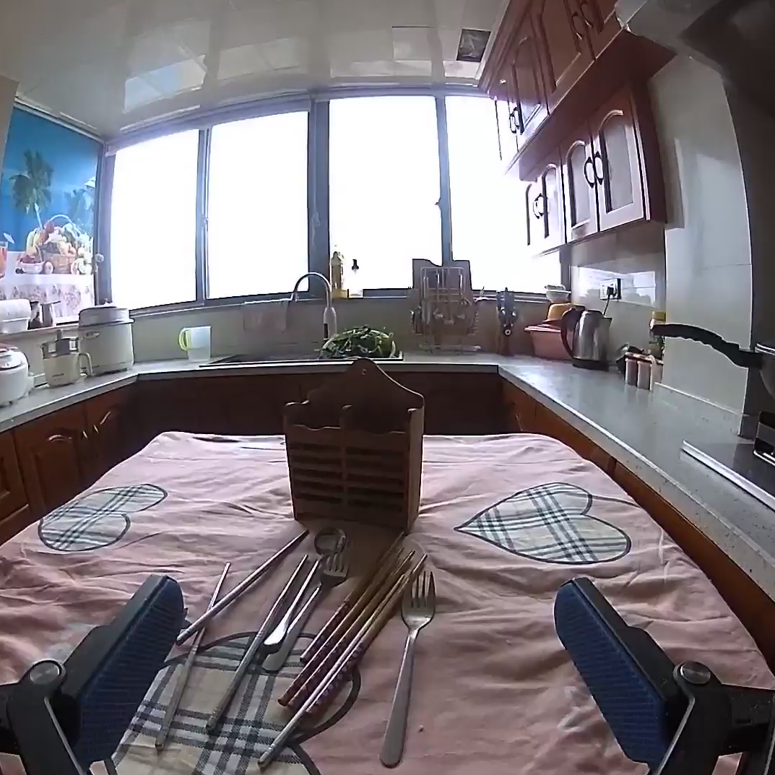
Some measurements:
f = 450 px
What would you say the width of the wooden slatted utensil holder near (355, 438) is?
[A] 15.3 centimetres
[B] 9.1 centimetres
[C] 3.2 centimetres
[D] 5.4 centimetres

A

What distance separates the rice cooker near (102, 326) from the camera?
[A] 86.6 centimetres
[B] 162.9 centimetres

B

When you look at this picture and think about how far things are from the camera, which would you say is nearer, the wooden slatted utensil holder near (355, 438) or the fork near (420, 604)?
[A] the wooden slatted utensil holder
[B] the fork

B

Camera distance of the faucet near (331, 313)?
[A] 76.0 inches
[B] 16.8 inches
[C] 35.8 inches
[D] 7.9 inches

A

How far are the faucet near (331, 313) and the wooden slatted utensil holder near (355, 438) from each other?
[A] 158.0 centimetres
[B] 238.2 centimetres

A

